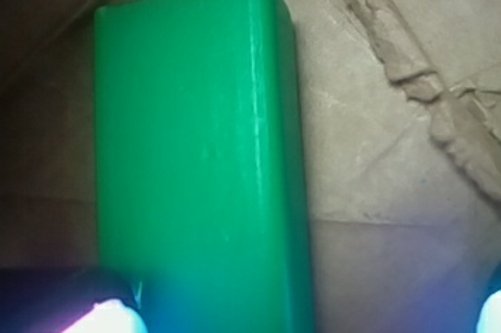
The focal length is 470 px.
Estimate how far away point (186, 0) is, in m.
0.072
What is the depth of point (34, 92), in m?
0.086
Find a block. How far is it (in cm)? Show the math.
Pixel: (201, 200)
Edges: (97, 215), (304, 201)
Size in the image = sqrt((304 - 97)**2 + (215 - 201)**2) = 207 px
Physical size ~ 3.3 cm
Distance = focal length * physical size / size in the image = 470 * 3.3 / 207 = 7.5 cm
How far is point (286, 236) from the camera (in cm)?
6.8
